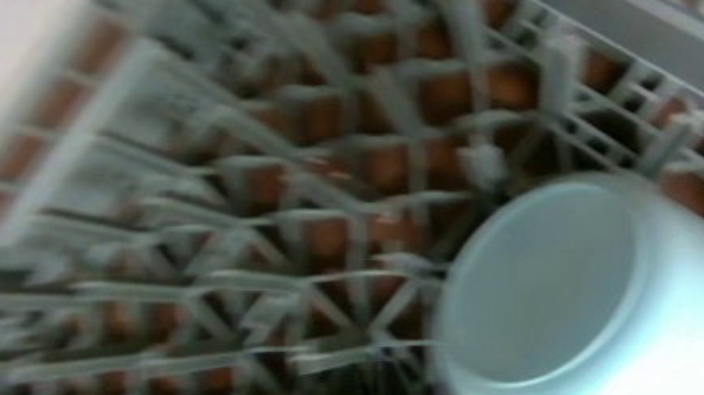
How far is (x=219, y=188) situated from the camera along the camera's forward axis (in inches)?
12.94

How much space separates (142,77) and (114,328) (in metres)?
0.163

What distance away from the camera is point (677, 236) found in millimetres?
152

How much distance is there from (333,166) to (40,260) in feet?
0.695

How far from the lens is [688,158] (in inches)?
9.61

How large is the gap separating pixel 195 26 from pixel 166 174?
0.095 m

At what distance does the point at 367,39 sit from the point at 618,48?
5.42 inches

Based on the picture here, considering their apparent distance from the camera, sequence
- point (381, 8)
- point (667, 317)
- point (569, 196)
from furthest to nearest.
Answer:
1. point (381, 8)
2. point (569, 196)
3. point (667, 317)

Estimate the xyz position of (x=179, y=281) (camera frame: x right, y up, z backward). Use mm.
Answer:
(-107, -53, -323)

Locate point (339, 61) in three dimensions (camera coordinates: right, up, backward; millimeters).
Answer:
(-7, 82, -320)

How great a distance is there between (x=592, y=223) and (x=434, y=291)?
0.112 meters

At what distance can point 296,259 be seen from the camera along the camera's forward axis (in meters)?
0.301

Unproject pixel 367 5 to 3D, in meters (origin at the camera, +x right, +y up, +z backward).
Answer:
(0.010, 0.117, -0.321)

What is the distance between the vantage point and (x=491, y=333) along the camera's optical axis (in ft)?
0.572

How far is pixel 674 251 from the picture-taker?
148 millimetres

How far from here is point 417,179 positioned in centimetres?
28.5

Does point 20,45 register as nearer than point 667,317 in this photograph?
No

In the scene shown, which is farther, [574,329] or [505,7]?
[505,7]

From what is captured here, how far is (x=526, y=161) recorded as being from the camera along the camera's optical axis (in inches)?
10.55

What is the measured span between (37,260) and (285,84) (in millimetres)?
204

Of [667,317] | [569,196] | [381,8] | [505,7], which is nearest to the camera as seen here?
[667,317]

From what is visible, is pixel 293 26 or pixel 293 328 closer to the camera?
pixel 293 328

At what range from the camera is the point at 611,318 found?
14.7 centimetres
